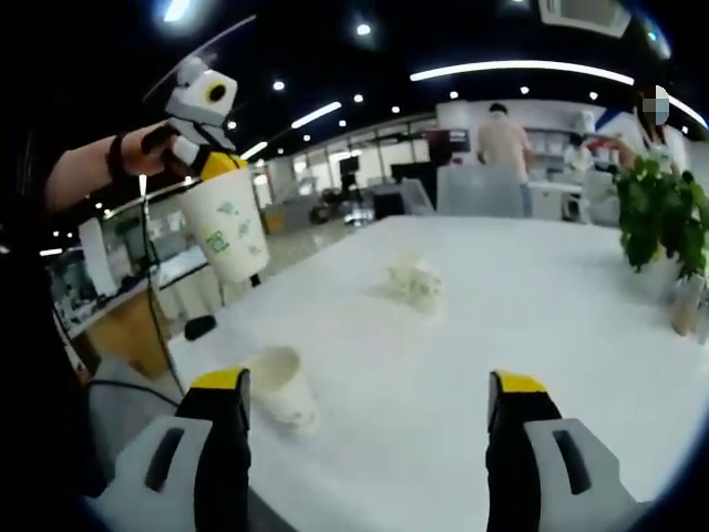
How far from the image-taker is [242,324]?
0.483 metres

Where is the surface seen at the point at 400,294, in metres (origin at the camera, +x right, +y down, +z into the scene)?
(0.073, 0.052, 0.497)

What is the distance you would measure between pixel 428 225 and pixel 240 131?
493.5cm

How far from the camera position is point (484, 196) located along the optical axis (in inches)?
39.56

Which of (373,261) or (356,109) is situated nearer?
(373,261)

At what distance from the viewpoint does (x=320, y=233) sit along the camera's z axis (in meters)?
4.746

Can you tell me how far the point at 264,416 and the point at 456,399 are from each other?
24.7 cm

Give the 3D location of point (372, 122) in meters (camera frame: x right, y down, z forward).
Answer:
(0.152, -3.539, 4.862)

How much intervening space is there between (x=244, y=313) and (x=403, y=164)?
16.163ft

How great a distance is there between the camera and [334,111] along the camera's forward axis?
4.337 meters

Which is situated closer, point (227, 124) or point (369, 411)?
point (369, 411)

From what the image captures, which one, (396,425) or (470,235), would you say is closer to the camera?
(396,425)

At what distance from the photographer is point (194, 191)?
0.414 ft

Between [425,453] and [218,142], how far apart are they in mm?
396

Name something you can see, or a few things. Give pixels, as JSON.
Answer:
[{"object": "desk", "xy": [122, 321]}]

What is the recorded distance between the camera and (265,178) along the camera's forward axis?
16.540 feet

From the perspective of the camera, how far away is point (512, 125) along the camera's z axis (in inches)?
65.84

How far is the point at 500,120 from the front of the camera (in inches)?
67.70
